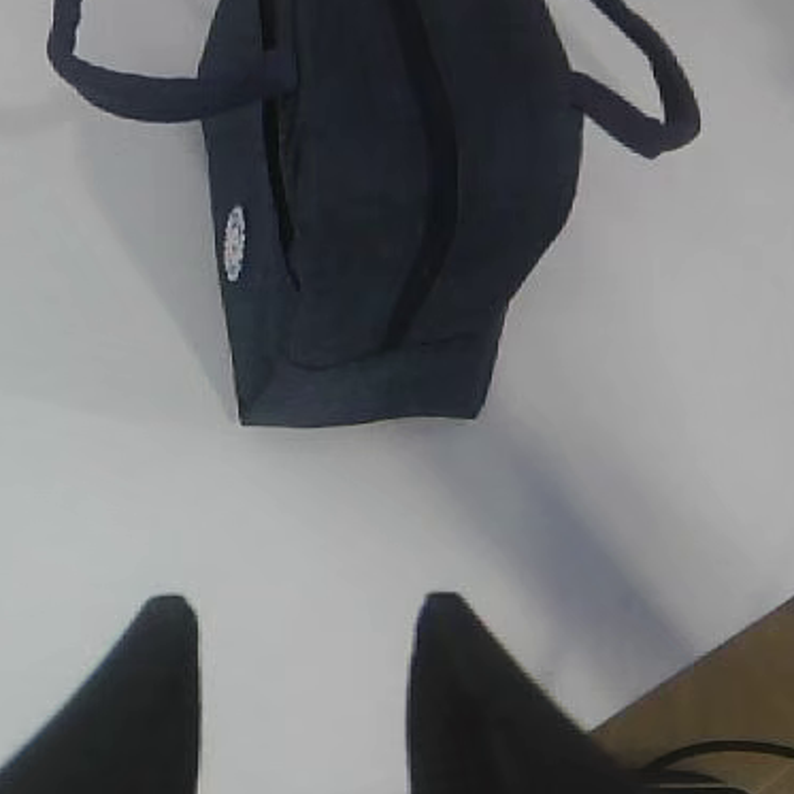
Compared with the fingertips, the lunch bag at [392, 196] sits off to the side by 33 millimeters right.
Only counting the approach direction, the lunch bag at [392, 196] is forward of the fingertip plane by 257 millimeters.
